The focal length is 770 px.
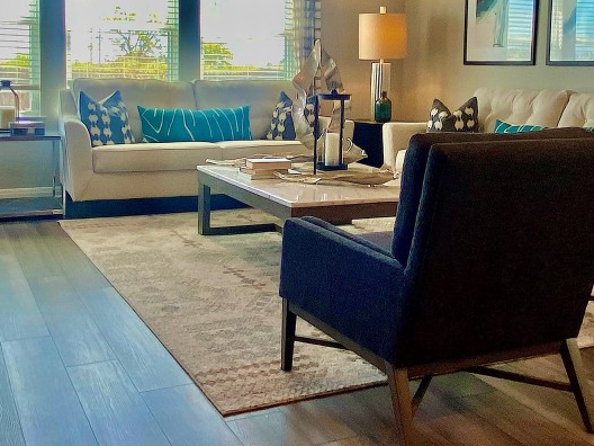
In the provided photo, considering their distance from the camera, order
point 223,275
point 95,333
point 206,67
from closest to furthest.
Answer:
point 95,333, point 223,275, point 206,67

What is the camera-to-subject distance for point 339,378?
2.57 meters

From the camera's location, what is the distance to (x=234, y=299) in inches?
134

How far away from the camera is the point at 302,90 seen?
13.3 feet

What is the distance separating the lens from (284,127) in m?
5.86

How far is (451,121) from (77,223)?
8.44 ft

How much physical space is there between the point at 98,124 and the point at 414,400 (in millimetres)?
3551

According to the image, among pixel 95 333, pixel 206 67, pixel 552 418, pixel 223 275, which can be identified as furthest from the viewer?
pixel 206 67

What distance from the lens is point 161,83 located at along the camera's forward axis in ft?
19.0

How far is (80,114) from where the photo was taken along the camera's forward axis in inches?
209

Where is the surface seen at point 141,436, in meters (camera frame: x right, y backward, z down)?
(-0.42, -2.16, 0.57)

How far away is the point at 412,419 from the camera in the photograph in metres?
2.09

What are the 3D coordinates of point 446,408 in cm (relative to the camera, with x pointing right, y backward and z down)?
(45, -238, 55)

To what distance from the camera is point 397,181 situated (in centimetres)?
386

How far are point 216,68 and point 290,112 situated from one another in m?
0.87

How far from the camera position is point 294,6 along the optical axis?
6413 millimetres

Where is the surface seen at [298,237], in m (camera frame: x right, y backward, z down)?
(0.01, -2.44, 0.04)

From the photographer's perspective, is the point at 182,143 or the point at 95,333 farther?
the point at 182,143

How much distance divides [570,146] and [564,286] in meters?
0.43

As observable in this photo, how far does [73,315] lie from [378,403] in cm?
139

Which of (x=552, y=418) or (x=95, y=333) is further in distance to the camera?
(x=95, y=333)

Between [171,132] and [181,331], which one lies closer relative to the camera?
[181,331]

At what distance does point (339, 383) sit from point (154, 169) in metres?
2.95
